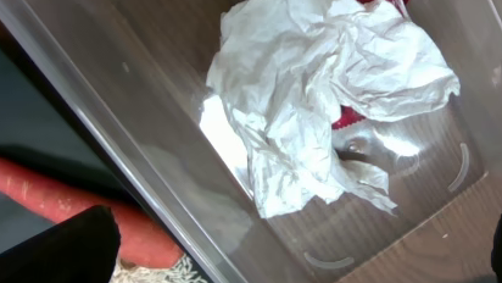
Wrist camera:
The side of the gripper that the carrot near [46, 197] is on is the left.
The fingertips would come level with the carrot near [46, 197] after a forward move of 105mm.
